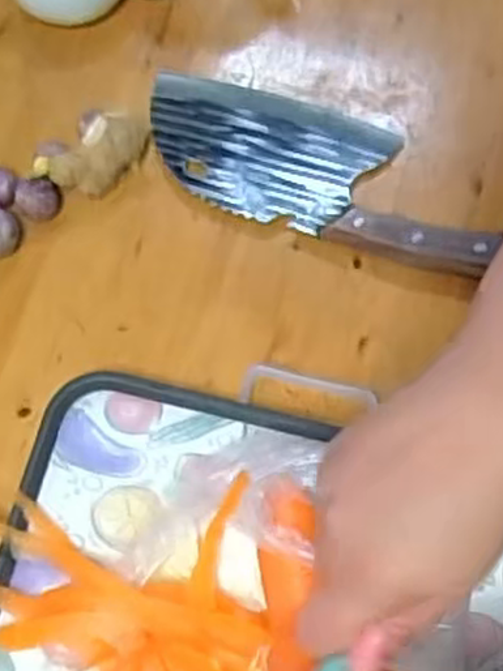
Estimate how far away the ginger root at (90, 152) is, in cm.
58.1
